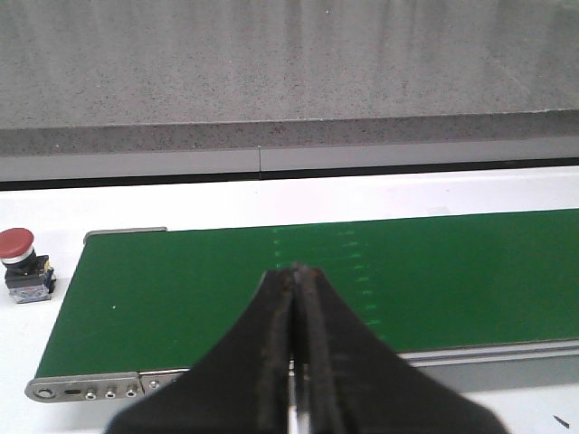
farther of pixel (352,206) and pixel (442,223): pixel (352,206)
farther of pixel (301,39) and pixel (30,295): pixel (301,39)
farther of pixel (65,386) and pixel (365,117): pixel (365,117)
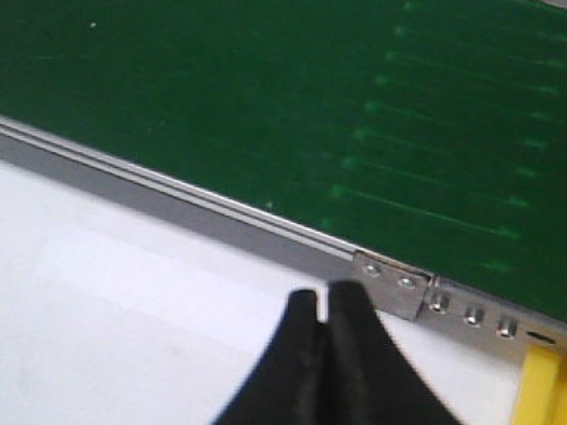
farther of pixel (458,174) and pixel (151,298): pixel (151,298)
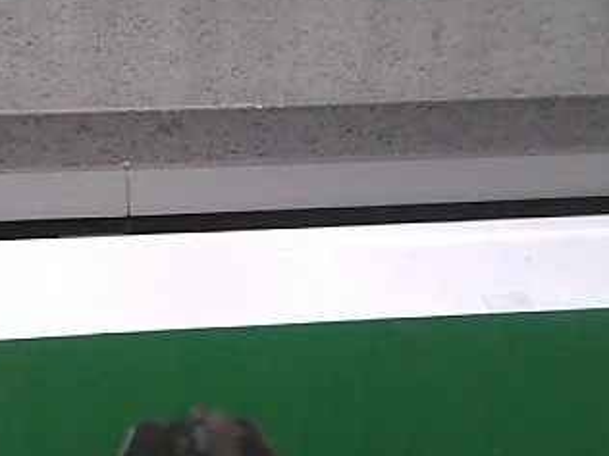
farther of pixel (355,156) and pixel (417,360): pixel (355,156)
